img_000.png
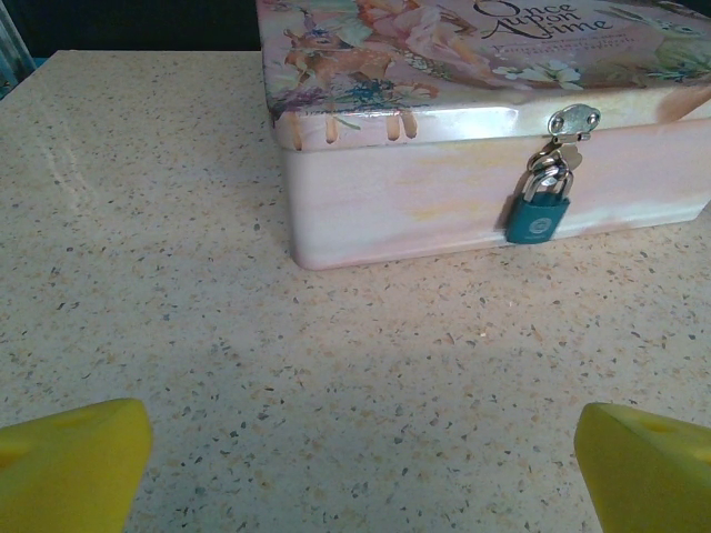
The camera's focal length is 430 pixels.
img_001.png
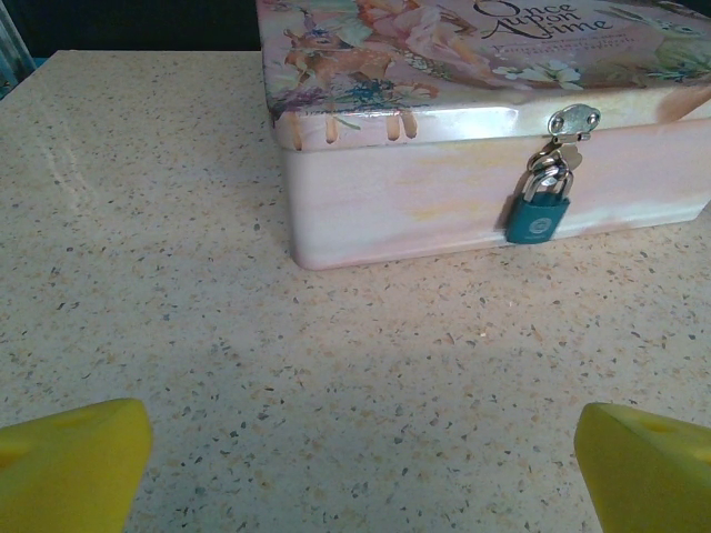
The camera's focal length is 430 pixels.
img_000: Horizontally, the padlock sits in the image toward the right.
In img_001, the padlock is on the right.
